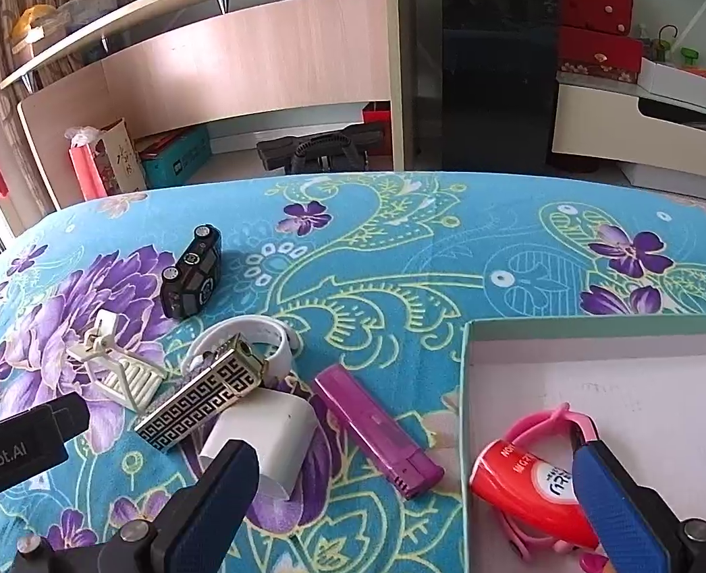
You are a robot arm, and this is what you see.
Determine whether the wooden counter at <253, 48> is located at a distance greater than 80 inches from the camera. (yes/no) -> no
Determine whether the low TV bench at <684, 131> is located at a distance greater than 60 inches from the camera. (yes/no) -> no
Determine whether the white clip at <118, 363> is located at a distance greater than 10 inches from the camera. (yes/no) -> no
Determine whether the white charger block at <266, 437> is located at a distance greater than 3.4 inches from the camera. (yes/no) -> yes
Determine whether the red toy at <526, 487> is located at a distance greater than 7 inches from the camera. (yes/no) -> no
